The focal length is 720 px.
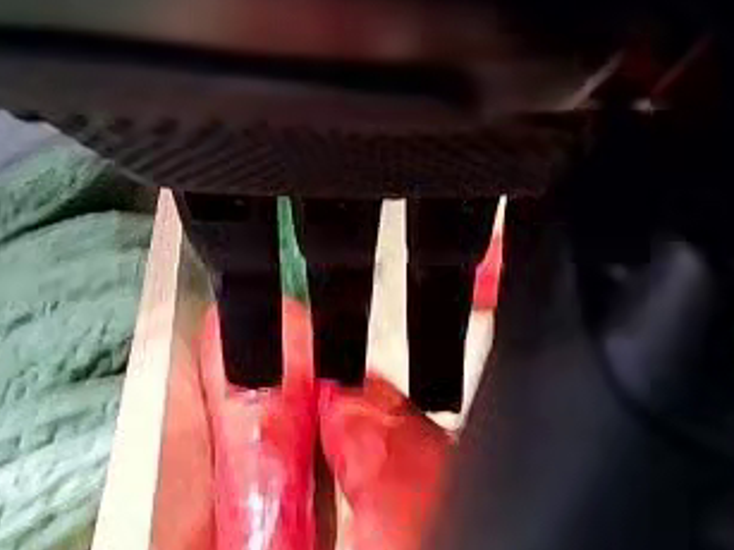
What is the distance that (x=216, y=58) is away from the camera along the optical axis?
56mm

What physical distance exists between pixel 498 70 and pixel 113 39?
2.7 centimetres

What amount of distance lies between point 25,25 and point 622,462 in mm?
53

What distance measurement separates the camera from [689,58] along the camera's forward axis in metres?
0.05

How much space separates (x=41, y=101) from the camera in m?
0.06

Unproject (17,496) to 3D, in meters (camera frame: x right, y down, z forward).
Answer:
(-0.105, 0.067, 0.214)

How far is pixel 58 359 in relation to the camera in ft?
0.95

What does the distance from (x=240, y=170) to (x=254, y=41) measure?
2.3cm

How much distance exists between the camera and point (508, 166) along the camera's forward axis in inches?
2.74

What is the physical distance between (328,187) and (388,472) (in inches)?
2.75

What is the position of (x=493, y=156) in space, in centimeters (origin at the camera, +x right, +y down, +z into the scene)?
(1.1, -1.0, 6.8)

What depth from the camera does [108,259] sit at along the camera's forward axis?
1.209ft

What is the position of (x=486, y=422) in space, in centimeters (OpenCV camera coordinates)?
(1.1, 1.3, 6.3)

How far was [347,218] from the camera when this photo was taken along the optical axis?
101 millimetres

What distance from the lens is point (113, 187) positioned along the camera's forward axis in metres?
0.46

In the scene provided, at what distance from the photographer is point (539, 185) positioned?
0.241 ft

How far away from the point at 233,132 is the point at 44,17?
0.056ft

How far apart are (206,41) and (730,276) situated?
4.0 centimetres
